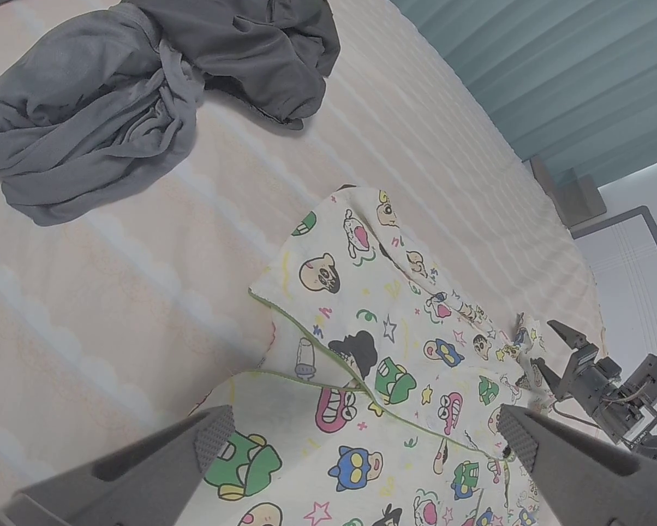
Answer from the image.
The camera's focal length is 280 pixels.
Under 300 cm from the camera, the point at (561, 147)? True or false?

True

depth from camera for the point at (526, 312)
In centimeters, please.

50.9 cm or so.

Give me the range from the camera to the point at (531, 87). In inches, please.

About 40.4 in from the camera.

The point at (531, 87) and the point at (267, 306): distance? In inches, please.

I get 61.9 in.

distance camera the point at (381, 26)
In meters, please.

Depth: 0.622 m.

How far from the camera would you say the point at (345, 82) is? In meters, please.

Estimated at 0.409 m.

